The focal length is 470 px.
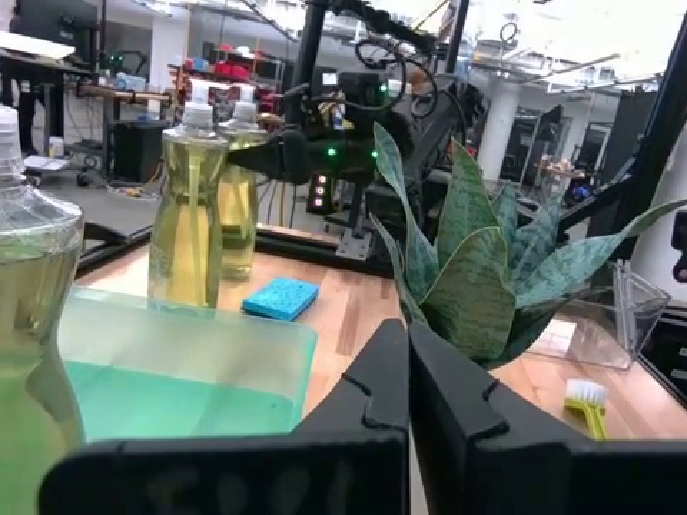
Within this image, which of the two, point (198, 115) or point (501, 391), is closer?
point (501, 391)

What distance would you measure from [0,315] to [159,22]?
4.659 m

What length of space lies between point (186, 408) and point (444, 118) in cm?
54.8

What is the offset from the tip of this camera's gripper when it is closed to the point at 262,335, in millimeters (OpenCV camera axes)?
(-83, 45, 280)

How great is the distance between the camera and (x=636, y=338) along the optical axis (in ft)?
1.860

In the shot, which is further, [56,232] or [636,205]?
[636,205]

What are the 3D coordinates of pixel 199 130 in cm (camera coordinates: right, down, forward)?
(-13.4, -11.9, 44.2)

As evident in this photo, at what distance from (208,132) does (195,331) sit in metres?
0.190

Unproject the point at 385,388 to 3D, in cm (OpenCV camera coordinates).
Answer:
(0.7, 2.0, 7.1)

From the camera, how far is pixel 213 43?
4.122 metres

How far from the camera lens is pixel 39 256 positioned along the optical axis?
0.543ft

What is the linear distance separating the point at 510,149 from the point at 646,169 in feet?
12.455

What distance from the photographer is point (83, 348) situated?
378mm

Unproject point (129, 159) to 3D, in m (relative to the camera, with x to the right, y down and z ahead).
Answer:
(-1.619, -0.744, 3.605)

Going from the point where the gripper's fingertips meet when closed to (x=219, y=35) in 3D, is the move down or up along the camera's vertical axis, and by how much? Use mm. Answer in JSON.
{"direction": "up", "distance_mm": 1958}

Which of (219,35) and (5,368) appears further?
(219,35)

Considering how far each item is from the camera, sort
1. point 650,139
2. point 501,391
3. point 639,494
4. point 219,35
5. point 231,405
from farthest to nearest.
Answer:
point 219,35, point 650,139, point 231,405, point 501,391, point 639,494

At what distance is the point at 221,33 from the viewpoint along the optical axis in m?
4.090

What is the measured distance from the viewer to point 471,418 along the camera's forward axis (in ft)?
0.206

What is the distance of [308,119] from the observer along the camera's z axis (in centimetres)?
50.8

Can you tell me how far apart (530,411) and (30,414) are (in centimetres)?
19.0

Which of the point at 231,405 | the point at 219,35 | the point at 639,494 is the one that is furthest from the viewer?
the point at 219,35

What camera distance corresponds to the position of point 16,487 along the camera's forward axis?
0.581 ft

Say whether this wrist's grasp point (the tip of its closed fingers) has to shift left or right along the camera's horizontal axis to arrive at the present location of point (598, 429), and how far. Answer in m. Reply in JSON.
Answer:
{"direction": "right", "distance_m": 0.223}

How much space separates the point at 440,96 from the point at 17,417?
660 mm

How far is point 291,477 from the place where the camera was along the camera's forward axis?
3.6 centimetres

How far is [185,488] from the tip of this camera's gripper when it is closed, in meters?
0.077
